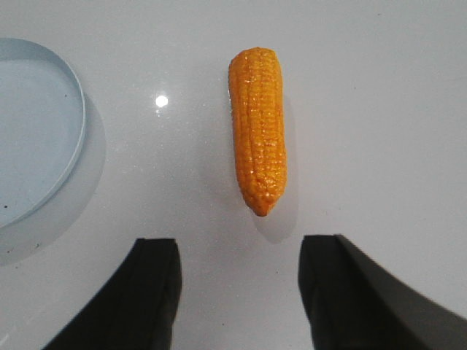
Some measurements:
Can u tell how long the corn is approximately 13.2 cm
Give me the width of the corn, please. approximately 3.8 cm
